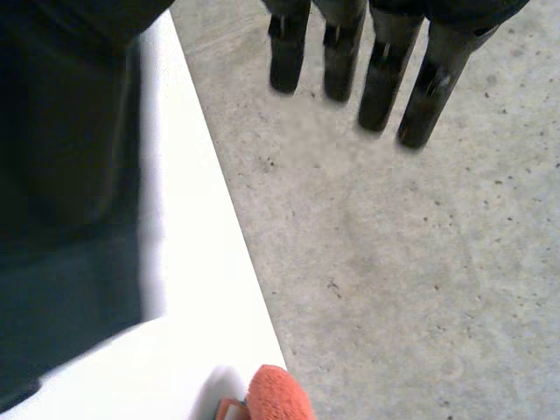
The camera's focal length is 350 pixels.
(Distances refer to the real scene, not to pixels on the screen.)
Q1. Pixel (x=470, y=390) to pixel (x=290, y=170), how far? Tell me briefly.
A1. Close to 410mm.

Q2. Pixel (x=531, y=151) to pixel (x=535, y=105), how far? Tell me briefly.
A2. Close to 62mm.

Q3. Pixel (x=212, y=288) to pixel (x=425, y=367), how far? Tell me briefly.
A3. Close to 351mm.

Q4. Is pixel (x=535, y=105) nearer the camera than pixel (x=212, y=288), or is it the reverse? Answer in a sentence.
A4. Pretty sure it's pixel (x=212, y=288).

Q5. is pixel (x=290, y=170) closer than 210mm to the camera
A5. Nope

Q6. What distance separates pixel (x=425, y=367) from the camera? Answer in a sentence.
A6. The camera is 497mm from pixel (x=425, y=367).

